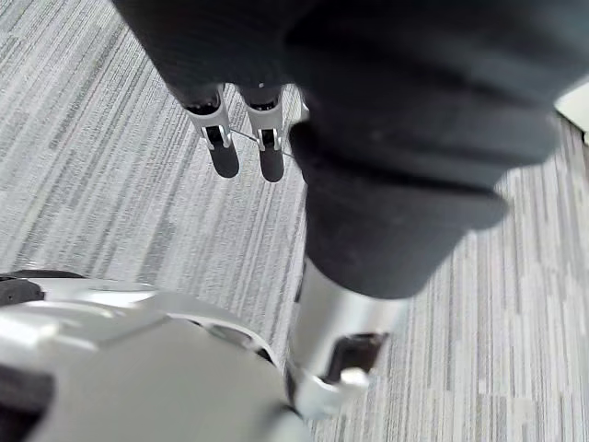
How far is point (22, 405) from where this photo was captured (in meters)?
0.103

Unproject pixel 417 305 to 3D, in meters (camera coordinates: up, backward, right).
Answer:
(-0.205, -0.752, 0.306)

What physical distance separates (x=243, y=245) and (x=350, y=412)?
42.6 centimetres

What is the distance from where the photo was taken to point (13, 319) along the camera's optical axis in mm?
144

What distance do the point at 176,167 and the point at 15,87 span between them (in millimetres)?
272

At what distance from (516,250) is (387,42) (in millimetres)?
1177

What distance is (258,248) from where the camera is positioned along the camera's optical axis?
1.951 feet

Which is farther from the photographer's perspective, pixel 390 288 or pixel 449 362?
pixel 449 362

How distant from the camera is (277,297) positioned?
0.592 meters

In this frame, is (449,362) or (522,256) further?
(522,256)

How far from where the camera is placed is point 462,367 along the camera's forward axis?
0.773 metres

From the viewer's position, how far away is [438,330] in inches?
30.11

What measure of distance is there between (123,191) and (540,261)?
1283 mm

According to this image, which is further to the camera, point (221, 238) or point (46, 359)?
point (221, 238)

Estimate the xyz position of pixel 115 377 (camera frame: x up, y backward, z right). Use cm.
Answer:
(-7.0, -13.2, -8.9)

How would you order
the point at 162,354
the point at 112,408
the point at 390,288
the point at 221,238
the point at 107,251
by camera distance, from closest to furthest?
the point at 390,288 < the point at 112,408 < the point at 162,354 < the point at 107,251 < the point at 221,238

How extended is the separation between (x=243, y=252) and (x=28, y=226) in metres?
0.341

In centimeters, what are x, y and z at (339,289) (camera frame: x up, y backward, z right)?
(-1.5, -7.0, 0.9)

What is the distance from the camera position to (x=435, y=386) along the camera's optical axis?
0.722 meters

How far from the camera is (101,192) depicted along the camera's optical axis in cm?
48.7

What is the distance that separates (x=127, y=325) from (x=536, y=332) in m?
1.176

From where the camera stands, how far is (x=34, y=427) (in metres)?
0.096

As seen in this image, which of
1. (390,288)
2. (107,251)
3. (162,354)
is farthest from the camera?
(107,251)
